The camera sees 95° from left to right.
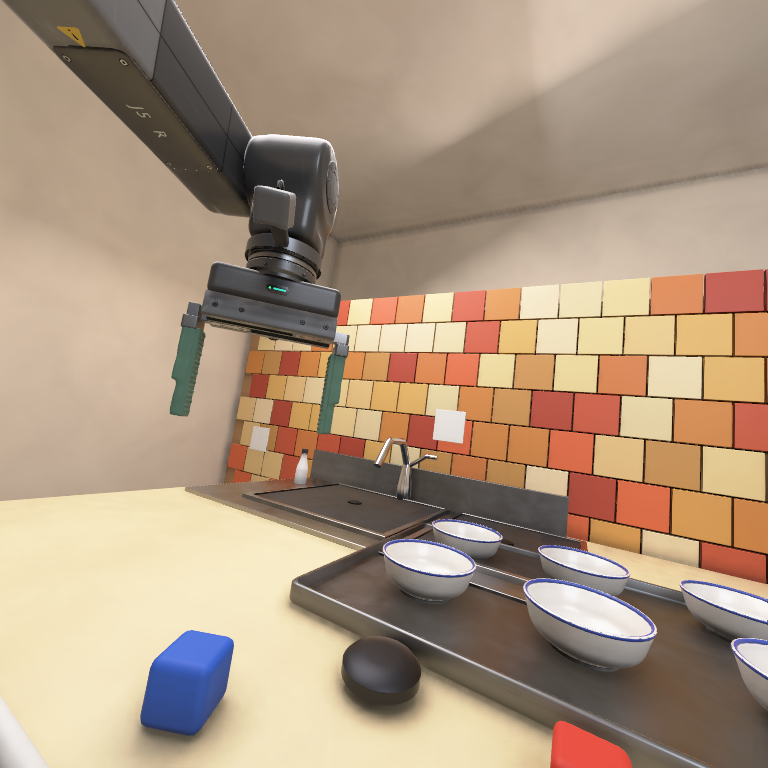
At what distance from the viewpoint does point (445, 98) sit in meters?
1.43

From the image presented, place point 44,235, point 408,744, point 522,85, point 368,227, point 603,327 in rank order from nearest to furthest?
point 408,744, point 603,327, point 44,235, point 522,85, point 368,227

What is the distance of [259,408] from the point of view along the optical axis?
1850 millimetres

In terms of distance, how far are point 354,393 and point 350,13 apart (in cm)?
135.7

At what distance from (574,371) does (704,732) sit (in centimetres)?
97.7

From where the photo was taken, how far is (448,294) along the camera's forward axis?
1.45 m

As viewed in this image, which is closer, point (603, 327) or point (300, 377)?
point (603, 327)

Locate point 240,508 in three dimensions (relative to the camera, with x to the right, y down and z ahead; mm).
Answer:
(-367, 318, 891)

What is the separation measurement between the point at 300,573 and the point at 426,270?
2.03 metres

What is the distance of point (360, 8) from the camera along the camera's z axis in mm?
1162

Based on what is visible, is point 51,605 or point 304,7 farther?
point 304,7

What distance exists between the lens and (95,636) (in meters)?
0.36

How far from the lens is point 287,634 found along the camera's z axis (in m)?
0.41

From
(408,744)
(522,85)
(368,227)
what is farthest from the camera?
(368,227)

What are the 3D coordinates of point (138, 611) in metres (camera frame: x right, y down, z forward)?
(-0.291, 0.270, 0.413)

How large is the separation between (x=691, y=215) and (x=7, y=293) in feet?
9.14

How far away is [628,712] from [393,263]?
2362mm

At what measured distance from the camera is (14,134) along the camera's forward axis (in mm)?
1157

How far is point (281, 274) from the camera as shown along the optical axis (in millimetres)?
300

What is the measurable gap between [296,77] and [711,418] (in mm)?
1917

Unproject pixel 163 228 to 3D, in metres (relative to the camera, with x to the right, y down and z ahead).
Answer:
(-0.998, -0.704, 1.578)

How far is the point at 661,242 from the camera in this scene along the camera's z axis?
167.5 cm
